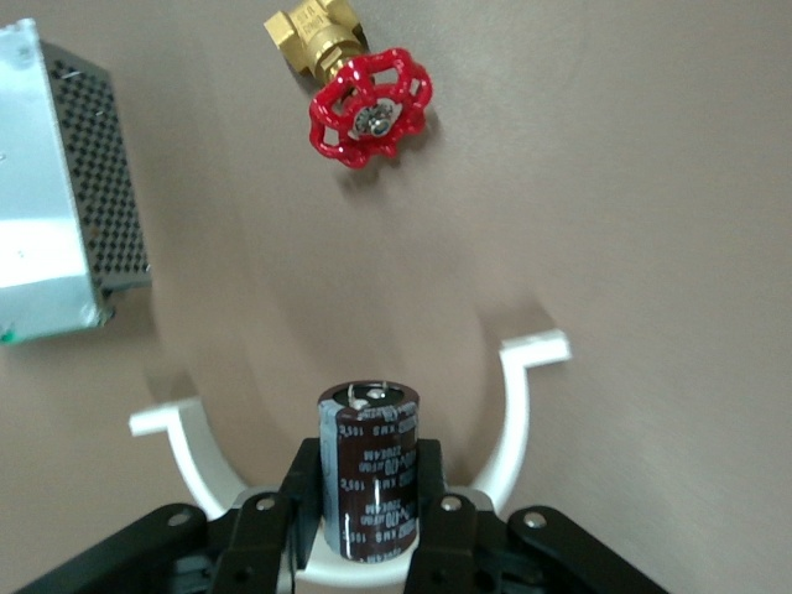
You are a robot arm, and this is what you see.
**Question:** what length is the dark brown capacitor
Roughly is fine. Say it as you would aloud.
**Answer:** two inches

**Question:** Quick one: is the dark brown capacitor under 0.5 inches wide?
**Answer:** nope

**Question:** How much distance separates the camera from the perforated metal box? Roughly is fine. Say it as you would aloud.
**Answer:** eight inches

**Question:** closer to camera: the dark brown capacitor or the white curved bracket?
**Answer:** the dark brown capacitor

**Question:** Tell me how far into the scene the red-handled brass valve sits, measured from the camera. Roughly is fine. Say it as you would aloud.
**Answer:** seven inches

